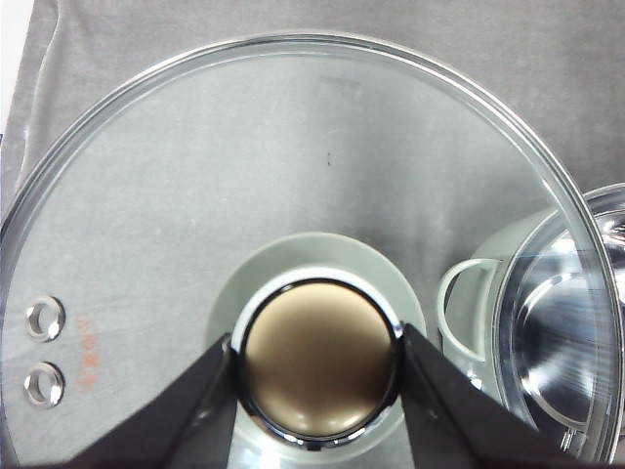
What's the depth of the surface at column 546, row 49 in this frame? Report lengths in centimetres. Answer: Depth: 50.5cm.
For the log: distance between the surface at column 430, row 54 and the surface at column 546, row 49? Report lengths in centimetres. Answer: Around 13.1cm, point to point.
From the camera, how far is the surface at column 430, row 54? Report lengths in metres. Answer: It's about 0.508m away.
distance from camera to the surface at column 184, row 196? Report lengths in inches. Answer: 18.7in, roughly.
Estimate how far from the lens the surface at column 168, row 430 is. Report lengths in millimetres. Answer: Estimated at 79mm.
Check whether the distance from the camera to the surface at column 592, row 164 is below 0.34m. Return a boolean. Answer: False
